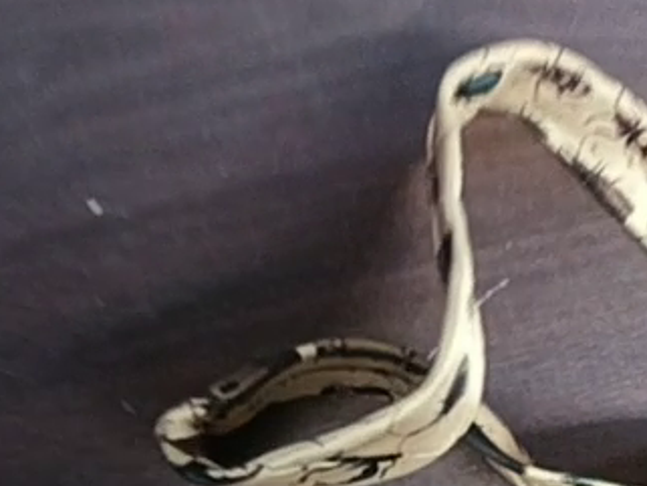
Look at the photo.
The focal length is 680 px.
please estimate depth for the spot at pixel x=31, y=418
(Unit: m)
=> 0.157 meters
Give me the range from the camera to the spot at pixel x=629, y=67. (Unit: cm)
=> 25.2 centimeters
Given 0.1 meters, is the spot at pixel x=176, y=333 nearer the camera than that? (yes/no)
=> No
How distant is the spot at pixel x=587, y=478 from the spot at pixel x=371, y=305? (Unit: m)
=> 0.087 meters
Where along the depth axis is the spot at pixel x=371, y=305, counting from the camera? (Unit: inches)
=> 7.5 inches
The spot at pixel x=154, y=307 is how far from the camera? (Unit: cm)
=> 17.5 centimeters
